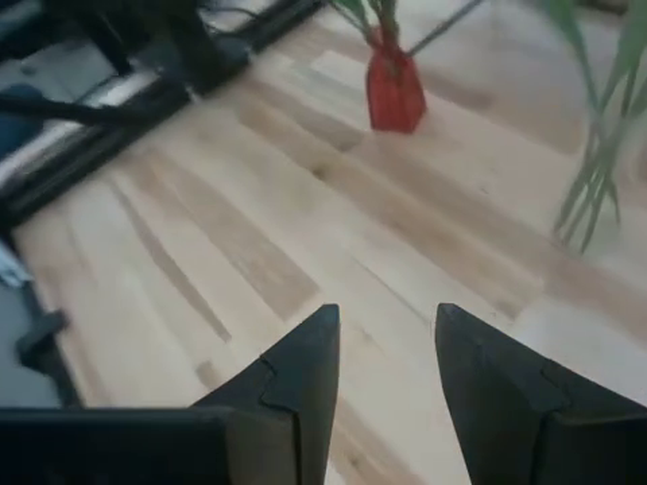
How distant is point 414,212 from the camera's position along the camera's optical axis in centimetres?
42.8

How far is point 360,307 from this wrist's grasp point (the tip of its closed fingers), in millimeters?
282

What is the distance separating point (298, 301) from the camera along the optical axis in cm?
41.0

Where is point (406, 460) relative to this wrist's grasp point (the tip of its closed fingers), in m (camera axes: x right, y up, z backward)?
(0.043, -0.136, -0.198)

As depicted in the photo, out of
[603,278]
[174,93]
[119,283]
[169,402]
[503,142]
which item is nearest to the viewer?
[603,278]

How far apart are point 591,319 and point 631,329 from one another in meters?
0.027

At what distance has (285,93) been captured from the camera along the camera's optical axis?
608 millimetres

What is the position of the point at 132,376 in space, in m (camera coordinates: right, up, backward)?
(-0.178, -0.126, -0.418)

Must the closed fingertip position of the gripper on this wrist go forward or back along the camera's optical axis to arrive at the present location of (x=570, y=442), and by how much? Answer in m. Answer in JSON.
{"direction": "back", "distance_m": 0.057}

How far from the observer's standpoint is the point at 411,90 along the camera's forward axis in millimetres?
467

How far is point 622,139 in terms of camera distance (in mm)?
279

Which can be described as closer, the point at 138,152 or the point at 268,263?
the point at 268,263

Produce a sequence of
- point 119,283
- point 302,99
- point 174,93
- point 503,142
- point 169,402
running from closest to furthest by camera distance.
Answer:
point 169,402
point 503,142
point 119,283
point 302,99
point 174,93

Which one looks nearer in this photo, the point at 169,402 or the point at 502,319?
the point at 502,319

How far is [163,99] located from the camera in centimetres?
65.3

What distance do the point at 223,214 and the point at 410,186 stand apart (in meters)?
0.214

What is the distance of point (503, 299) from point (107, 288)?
41.3cm

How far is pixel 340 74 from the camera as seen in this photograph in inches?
23.46

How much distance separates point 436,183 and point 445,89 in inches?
5.82

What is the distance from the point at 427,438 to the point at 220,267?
0.870 ft

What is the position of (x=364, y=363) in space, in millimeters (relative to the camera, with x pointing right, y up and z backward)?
(34, -99, -356)

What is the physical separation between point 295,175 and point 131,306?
227mm

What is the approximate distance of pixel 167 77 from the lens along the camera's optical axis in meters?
0.682

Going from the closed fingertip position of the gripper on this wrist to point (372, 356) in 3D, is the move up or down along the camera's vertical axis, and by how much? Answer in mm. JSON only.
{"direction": "down", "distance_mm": 75}

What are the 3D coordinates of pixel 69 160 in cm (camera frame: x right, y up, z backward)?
(-36.5, 11.7, -64.6)

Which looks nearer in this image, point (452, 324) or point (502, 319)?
point (452, 324)

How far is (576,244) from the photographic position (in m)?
0.359
